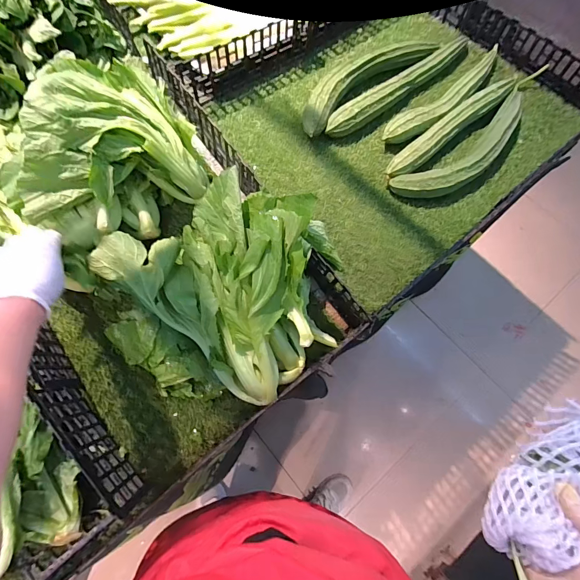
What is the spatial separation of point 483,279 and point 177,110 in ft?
4.156

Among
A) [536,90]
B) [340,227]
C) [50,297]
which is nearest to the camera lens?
[50,297]

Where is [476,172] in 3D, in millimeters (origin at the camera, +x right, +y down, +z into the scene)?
(353, -223, 668)

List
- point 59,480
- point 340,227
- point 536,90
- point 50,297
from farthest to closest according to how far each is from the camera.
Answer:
point 536,90, point 340,227, point 59,480, point 50,297

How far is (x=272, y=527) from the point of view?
0.377 metres

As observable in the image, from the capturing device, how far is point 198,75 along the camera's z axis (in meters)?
0.720

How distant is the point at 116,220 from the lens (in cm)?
57.3

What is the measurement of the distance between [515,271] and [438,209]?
3.877 ft

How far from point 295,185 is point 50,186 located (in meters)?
0.415

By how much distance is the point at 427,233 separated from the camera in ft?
2.201

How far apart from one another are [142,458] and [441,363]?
114.0cm

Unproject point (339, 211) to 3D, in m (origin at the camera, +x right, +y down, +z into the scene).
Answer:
(0.097, -0.154, 0.693)

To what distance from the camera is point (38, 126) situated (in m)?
0.477

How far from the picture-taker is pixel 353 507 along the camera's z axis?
1161mm

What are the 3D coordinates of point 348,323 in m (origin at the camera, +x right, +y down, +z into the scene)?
(0.107, 0.063, 0.655)

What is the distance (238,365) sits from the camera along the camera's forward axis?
508 mm

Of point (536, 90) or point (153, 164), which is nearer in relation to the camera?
point (153, 164)

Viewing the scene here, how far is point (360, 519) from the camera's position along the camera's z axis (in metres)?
1.149

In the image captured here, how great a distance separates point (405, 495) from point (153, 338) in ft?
3.458

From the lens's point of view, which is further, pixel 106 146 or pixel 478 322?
pixel 478 322

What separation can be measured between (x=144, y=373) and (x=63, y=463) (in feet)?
0.528

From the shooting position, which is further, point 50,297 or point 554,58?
point 554,58

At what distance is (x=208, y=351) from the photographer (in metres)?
0.545
